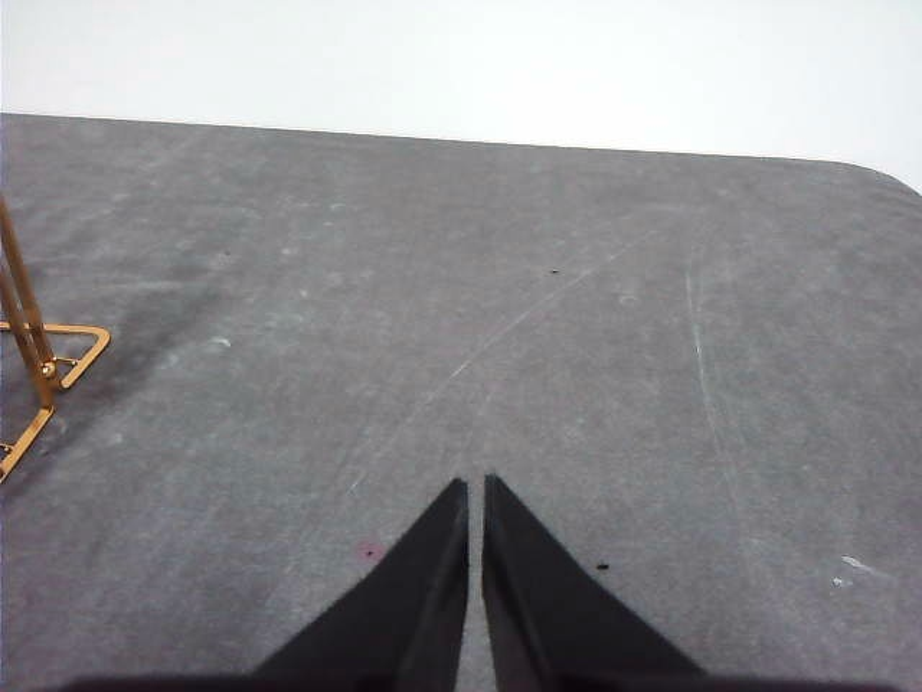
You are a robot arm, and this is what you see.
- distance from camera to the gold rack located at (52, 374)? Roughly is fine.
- ~30cm
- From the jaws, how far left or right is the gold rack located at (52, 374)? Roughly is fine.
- left 19cm
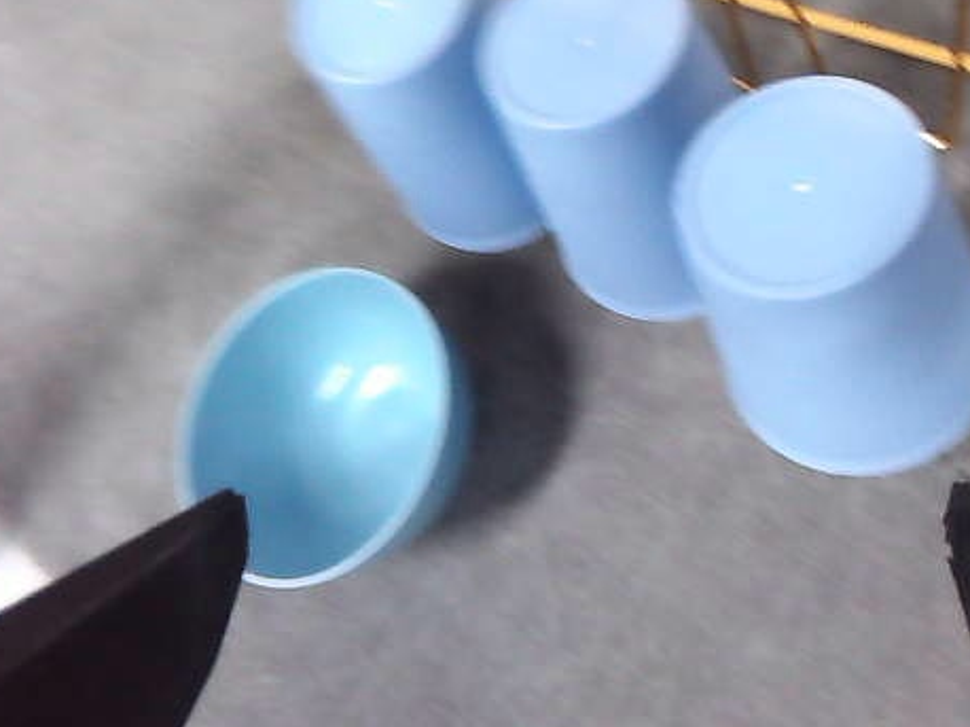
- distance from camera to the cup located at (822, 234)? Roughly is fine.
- ~21cm
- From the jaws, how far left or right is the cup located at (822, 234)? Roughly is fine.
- right 5cm
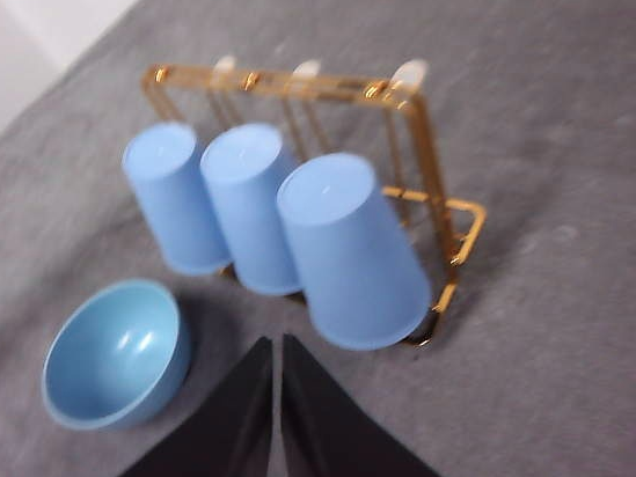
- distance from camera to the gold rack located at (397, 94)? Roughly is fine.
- ~27cm
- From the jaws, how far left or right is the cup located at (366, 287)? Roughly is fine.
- right 5cm
